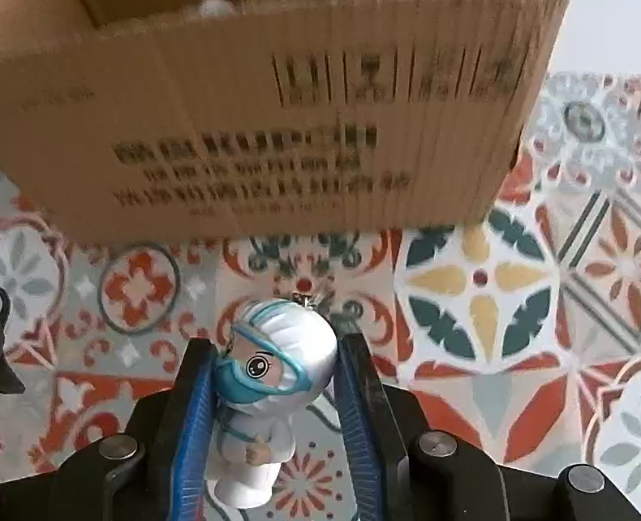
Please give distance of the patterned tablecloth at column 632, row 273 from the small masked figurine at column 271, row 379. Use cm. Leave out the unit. 23.1
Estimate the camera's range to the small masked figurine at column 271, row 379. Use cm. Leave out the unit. 10.9
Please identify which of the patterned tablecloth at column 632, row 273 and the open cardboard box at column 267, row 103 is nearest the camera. open cardboard box
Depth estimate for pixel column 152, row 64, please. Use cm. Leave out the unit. 13.9
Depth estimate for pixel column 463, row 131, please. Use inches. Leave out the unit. 6.9
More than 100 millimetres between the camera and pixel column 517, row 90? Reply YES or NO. YES.
